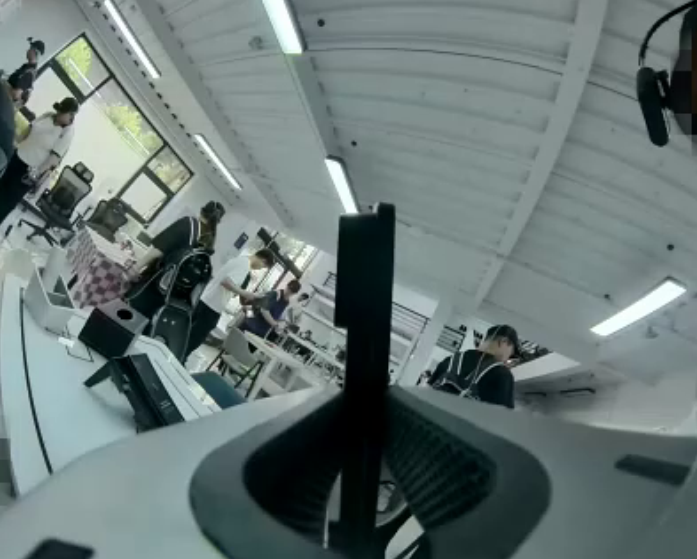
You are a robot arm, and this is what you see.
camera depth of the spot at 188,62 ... 247.6 centimetres
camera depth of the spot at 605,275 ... 205.2 centimetres
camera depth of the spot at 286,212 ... 517.2 centimetres
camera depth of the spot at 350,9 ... 129.0 centimetres
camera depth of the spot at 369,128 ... 223.3 centimetres
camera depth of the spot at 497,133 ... 160.3 centimetres
